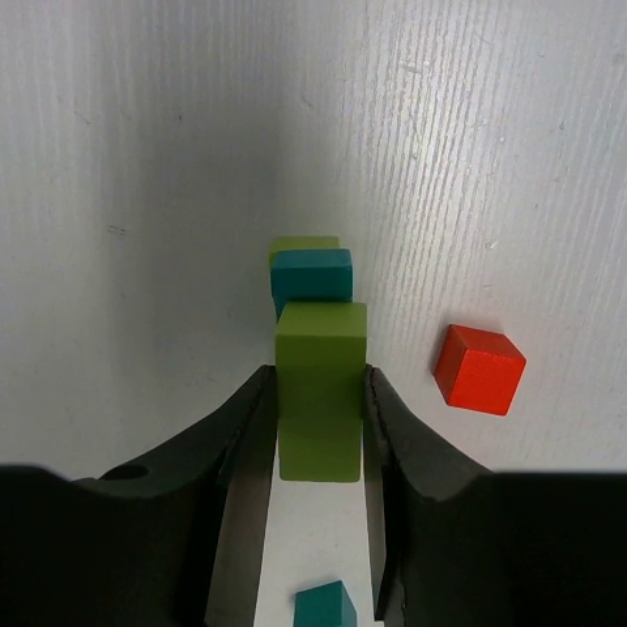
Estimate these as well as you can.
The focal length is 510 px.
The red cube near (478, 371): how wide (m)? 0.033 metres.
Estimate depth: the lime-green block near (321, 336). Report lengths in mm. 139 millimetres.
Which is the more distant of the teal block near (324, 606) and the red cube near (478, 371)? The teal block.
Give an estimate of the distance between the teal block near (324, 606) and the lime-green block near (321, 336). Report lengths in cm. 17.6 centimetres.
